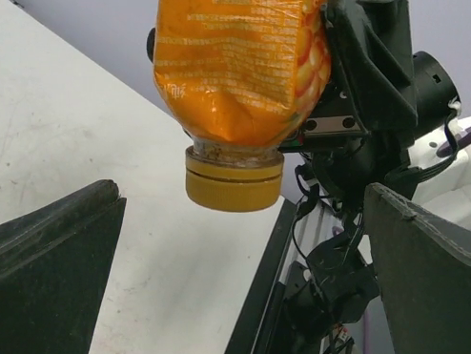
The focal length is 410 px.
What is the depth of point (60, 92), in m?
0.651
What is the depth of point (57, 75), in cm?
67.8
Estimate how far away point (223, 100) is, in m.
0.145
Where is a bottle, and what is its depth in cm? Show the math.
Position in the image: (243, 32)
Edge pixels: (154, 53), (330, 62)
Span in the image = √((330 − 154)² + (62 − 53)²) = 176 px
True span ≈ 6.3 cm
Distance = focal length × true span / span in the image = 410 × 6.3 / 176 = 14.7 cm
